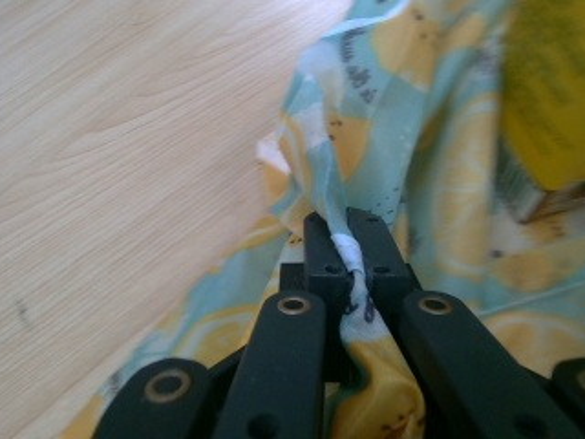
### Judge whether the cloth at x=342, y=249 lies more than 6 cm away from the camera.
Yes.

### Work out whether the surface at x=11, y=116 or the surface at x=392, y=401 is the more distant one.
The surface at x=11, y=116.

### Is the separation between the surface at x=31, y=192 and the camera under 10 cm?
No.

